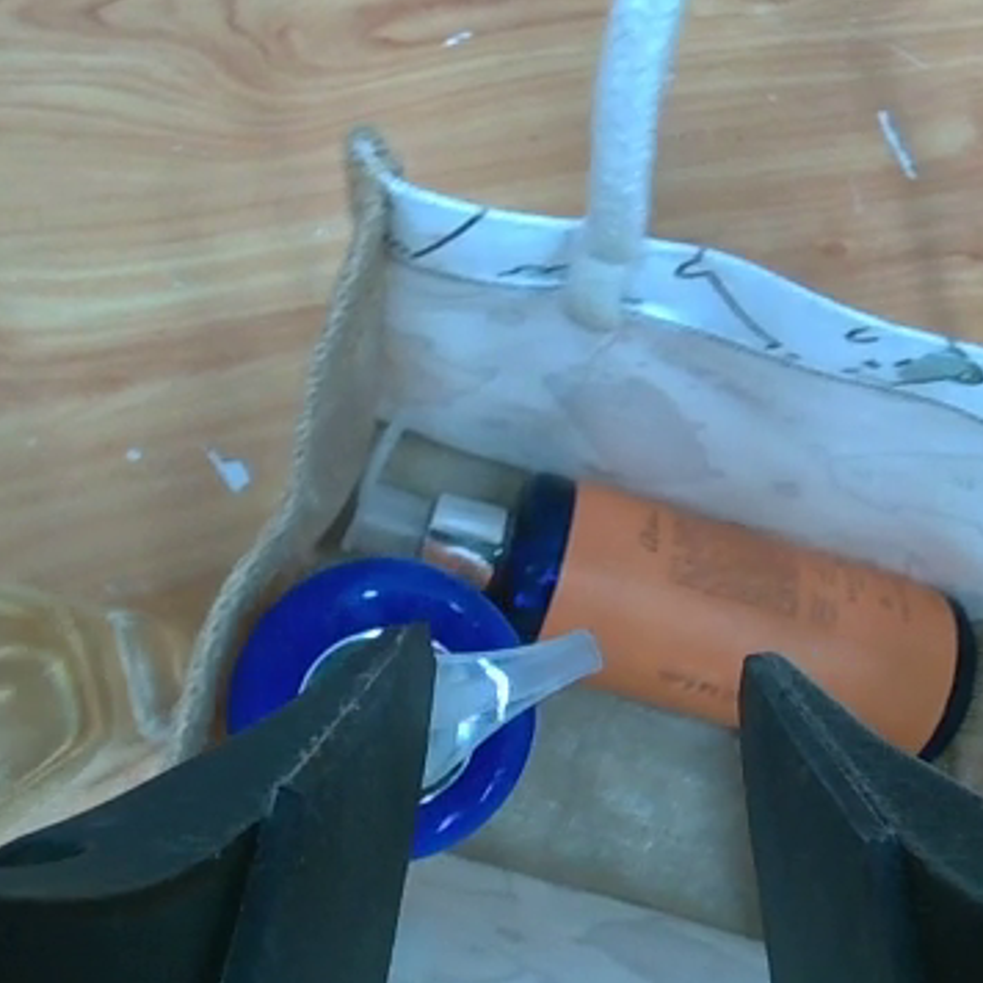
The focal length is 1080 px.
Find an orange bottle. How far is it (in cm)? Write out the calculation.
Location: (675, 592)
Edges: (356, 516), (968, 695)
Span in the image = sqrt((968 - 356)**2 + (695 - 516)**2) = 638 px
Real span ~ 17.9 cm
Depth = focal length * real span / span in the image = 1080 * 17.9 / 638 = 30.3 cm
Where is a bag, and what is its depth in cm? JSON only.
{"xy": [628, 793], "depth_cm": 33.5}
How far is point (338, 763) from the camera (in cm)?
9.9
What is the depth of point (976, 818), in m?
0.09
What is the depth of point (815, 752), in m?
0.10
